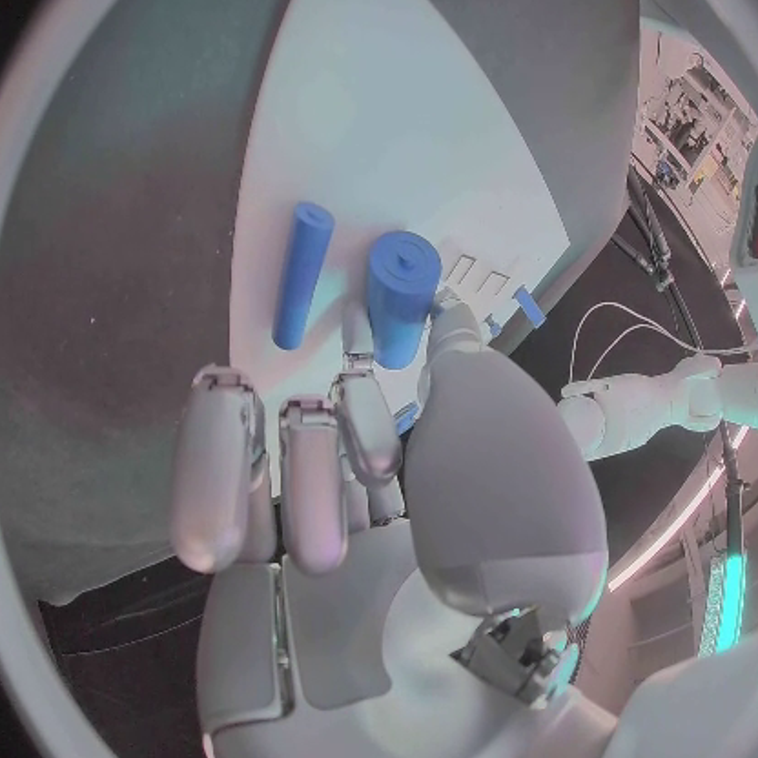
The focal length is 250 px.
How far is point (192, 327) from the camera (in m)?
0.08
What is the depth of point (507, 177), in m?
0.12
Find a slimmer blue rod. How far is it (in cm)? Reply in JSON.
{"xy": [301, 270], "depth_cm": 7.6}
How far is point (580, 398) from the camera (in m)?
0.35
